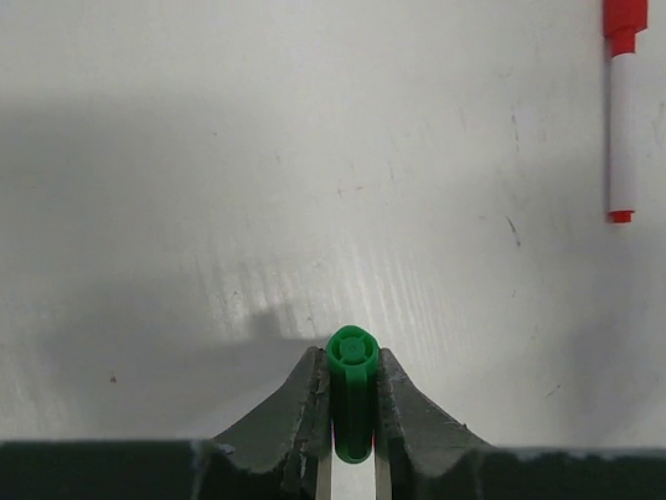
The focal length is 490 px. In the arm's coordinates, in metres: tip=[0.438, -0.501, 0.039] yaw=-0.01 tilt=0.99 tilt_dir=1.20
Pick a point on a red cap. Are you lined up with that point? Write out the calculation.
Red cap: at (623, 14)
Going straight down, the gripper lands at: (338, 354)
Offset right in the image ~ 0.120 m
Offset up in the image ~ 0.138 m
Image right, in the arm's axes = (cos(yaw), sin(yaw)) = (cos(-0.01), sin(-0.01)) = (1.000, -0.010)
Image up, in the arm's axes = (-sin(yaw), cos(yaw)) = (0.010, 1.000)
Move = offset right * image right + offset up * image up = 0.120 * (1.000, -0.010) + 0.138 * (0.010, 1.000) = (0.121, 0.137) m
New position = tip + move = (0.438, -0.501) + (0.121, 0.137) = (0.559, -0.364) m
Distance to move = sqrt(0.121**2 + 0.137**2) = 0.183 m
Lined up (within 0.02 m)? 0.183 >= 0.02, so no
